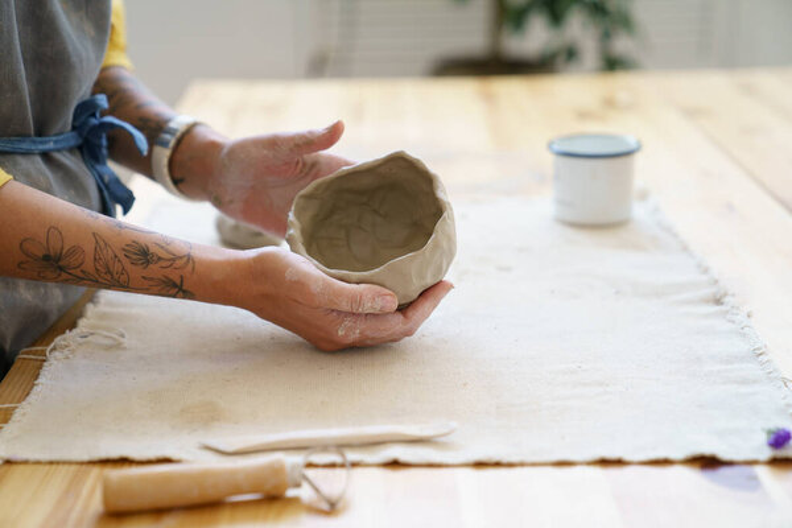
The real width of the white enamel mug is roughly 9 centimetres.
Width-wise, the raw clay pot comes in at 14 centimetres.
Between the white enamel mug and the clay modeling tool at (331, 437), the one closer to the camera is the clay modeling tool.
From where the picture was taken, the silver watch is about 120 centimetres away.
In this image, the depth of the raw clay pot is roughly 111 centimetres.
